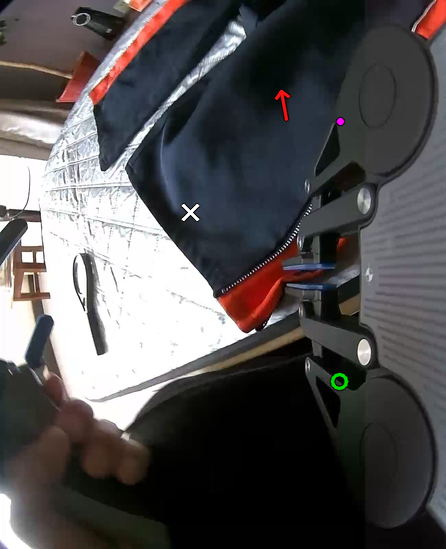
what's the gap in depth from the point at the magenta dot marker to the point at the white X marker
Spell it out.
Fifteen centimetres
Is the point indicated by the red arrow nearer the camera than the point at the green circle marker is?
No
